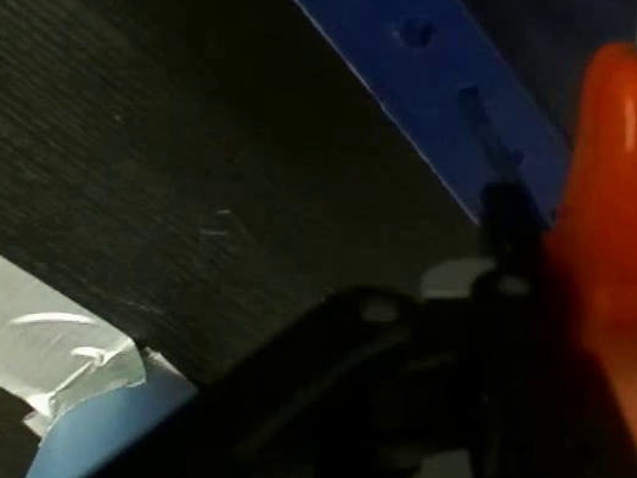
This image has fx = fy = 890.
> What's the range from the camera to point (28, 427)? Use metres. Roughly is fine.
0.37 m.
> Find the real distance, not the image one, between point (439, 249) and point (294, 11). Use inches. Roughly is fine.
4 in.
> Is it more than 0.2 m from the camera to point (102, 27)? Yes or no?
Yes.
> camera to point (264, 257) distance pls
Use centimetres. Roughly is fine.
33 cm.
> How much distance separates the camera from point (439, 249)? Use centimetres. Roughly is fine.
33 cm.
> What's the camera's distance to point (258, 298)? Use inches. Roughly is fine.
13 in.
